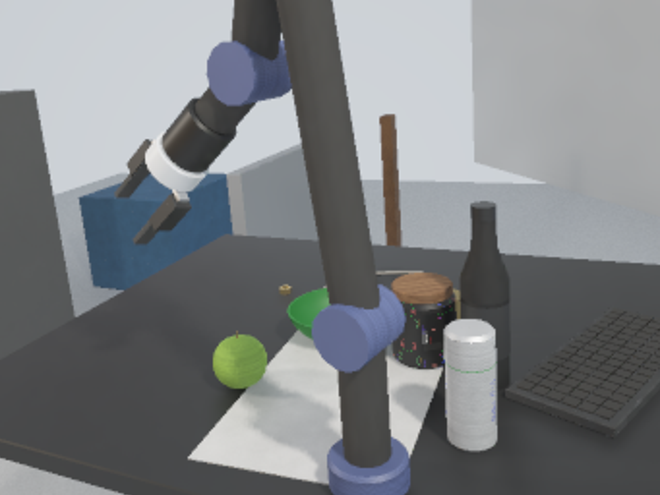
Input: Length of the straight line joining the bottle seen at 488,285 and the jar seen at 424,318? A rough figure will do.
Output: About 11 cm.
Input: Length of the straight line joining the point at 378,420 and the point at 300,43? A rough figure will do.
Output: About 36 cm.
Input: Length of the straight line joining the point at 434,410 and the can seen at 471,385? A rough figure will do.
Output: About 12 cm.
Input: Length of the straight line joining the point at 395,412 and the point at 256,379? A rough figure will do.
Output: About 19 cm.
